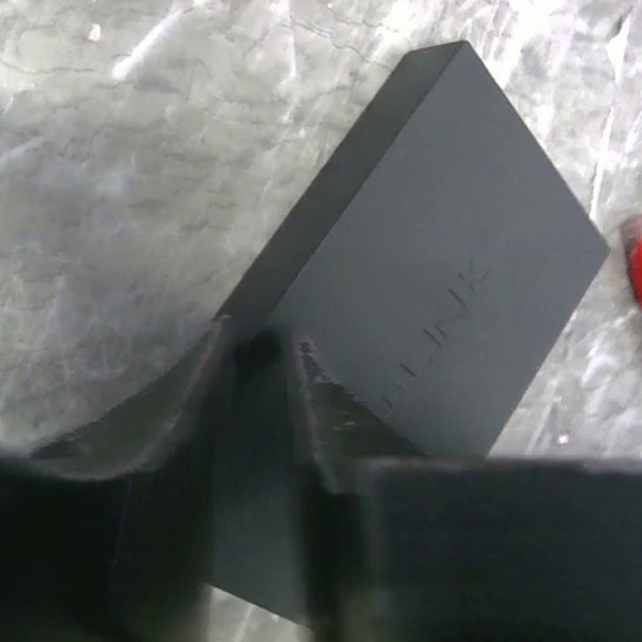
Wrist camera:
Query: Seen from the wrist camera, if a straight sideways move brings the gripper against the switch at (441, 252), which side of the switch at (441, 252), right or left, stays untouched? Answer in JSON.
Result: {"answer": "right"}
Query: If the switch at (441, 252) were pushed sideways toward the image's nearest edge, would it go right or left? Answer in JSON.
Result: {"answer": "right"}
